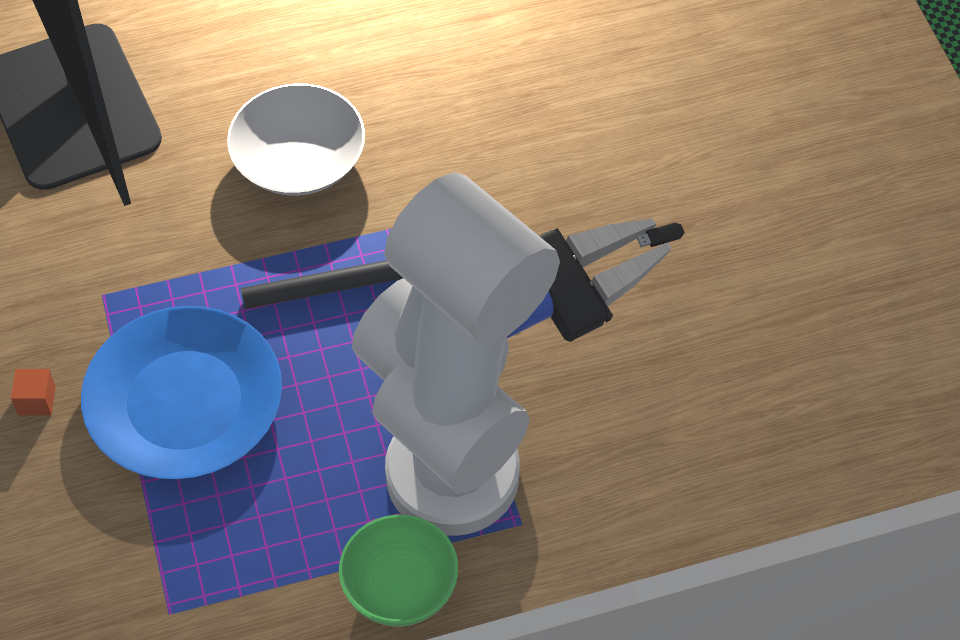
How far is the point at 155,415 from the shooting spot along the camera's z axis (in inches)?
83.87

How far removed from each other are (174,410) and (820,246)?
30.20 inches

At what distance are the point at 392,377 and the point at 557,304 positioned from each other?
198 millimetres

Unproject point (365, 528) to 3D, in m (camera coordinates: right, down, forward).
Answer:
(-0.119, 0.217, 2.011)

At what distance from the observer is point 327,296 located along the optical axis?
87.34 inches

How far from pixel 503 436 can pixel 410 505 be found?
15.0cm

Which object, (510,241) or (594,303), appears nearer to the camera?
(510,241)

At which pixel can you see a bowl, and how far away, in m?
(398, 570), 2.030 m

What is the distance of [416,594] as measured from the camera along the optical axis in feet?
6.610

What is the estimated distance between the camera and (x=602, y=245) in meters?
2.057

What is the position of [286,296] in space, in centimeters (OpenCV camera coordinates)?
(-22.0, -2.7, 219.7)

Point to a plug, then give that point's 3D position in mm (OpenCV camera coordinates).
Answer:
(661, 235), at (196, -91, 2086)

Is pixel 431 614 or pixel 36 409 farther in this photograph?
pixel 36 409

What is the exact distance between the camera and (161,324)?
217.7cm

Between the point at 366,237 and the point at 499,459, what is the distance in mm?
397

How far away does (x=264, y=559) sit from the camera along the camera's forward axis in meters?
2.041

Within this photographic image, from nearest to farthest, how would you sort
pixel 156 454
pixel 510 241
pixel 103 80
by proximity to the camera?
1. pixel 510 241
2. pixel 156 454
3. pixel 103 80

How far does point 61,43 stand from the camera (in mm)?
2103

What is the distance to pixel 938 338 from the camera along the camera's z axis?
2186 mm
